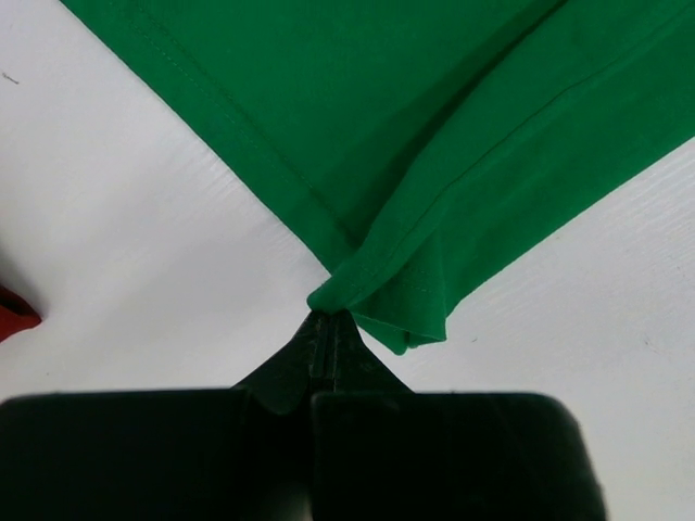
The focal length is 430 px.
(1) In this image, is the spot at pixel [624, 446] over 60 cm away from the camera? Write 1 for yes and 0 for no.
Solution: 0
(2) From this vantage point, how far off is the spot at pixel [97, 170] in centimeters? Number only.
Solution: 18.2
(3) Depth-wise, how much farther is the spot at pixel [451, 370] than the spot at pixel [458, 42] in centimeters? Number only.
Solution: 6.9
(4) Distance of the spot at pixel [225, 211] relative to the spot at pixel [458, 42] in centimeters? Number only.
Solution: 11.5
